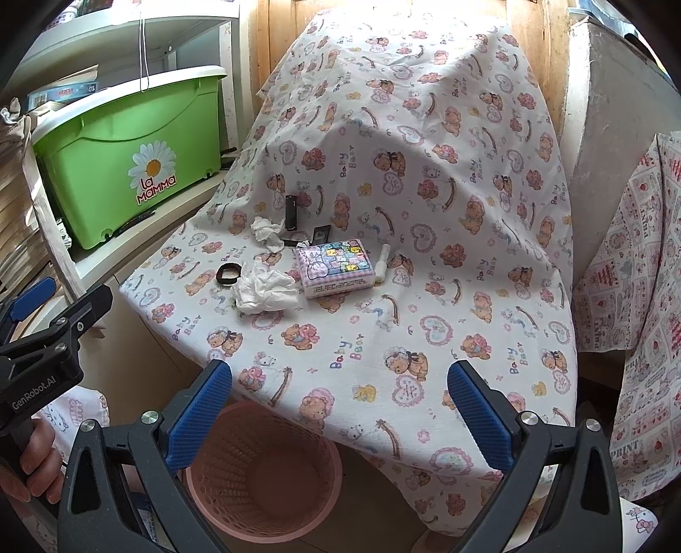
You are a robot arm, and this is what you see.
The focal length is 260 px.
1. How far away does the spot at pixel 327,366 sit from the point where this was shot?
0.21 metres
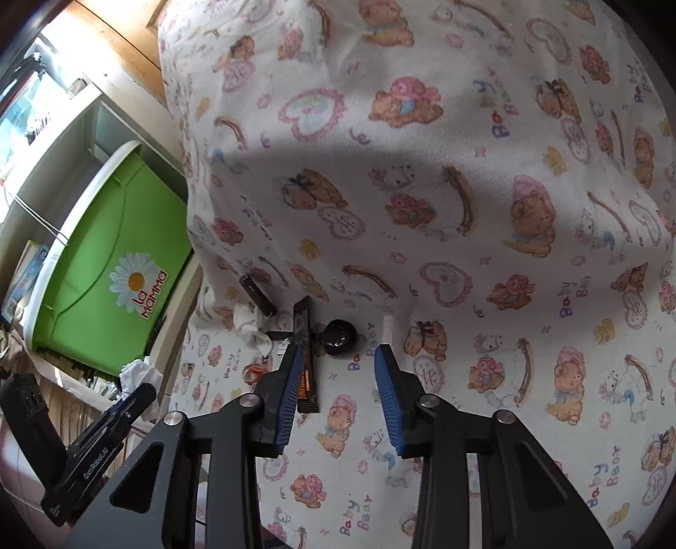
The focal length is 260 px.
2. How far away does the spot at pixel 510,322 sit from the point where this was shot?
0.14 metres
